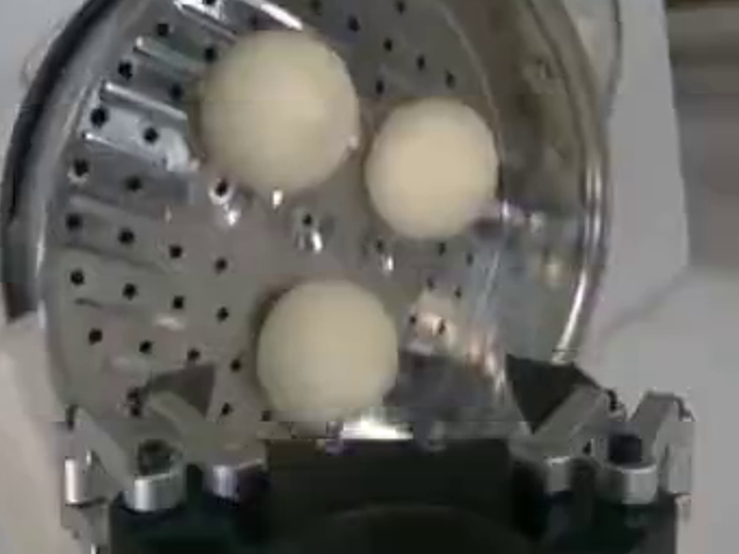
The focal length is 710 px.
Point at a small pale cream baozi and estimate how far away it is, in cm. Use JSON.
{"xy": [279, 103], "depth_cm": 30.0}
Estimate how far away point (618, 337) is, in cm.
73.8
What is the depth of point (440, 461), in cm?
13.0
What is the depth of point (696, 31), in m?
1.292
